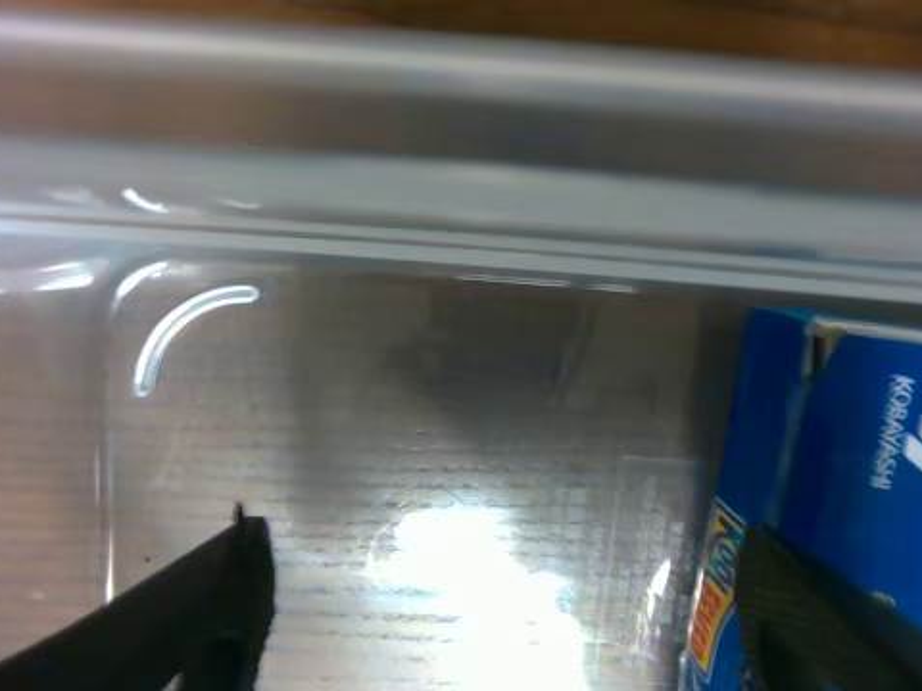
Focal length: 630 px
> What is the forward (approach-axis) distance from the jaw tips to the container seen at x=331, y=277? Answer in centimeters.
Approx. 4.6 centimeters.
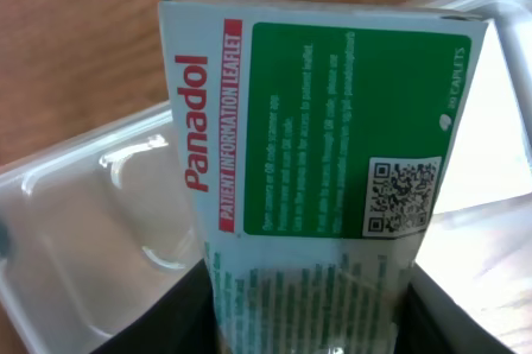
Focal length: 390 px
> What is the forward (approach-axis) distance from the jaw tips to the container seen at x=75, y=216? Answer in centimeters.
Approx. 19.3 centimeters.
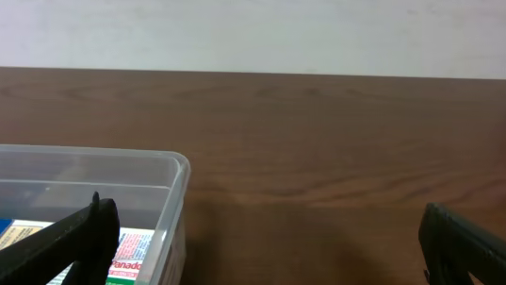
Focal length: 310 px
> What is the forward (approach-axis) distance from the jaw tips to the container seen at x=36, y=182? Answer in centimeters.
Approx. 13.3 centimeters.
